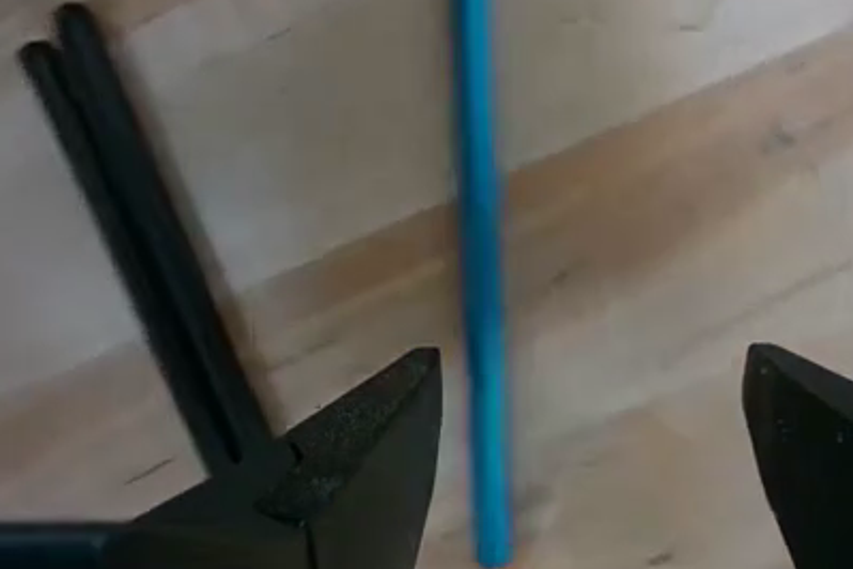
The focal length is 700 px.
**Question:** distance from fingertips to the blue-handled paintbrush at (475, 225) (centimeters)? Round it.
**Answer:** 3 centimeters

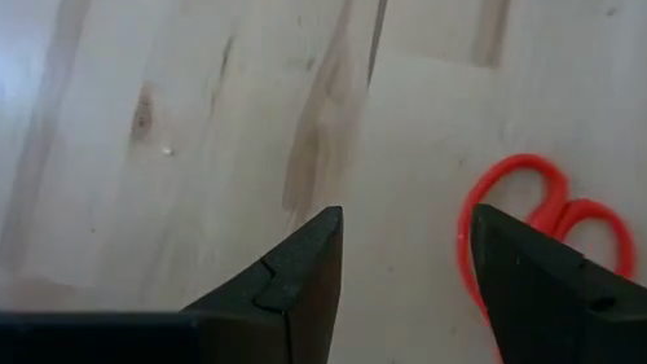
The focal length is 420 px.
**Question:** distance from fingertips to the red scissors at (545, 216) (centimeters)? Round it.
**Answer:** 6 centimeters

